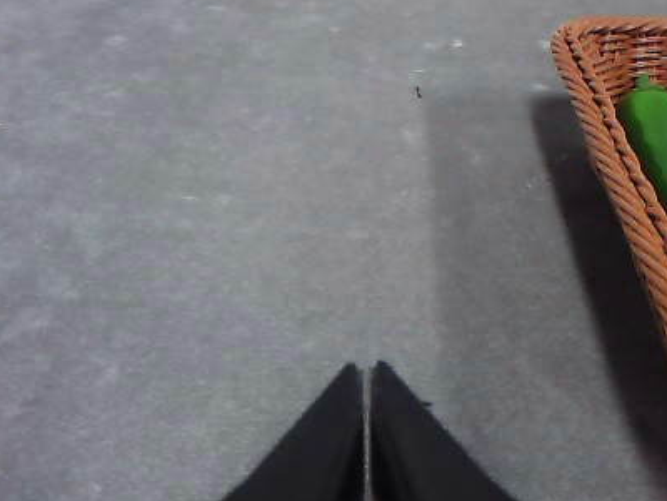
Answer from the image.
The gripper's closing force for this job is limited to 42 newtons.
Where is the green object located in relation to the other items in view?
The green object is inside the woven basket.

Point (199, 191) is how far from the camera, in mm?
389 mm.

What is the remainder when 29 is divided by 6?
The remainder is 5.

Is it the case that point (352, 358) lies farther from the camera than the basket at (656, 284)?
Yes.

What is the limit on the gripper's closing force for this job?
The closing force is limited to 42 newtons.

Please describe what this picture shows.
The picture shows a grey, lightly marked surface with a brown woven basket holding a green object at the right edge, and the dark tips of a gripper at the bottom.

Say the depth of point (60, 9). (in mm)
607 mm.

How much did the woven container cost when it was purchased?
The photo does not show what the woven container cost, so its price cannot be determined.

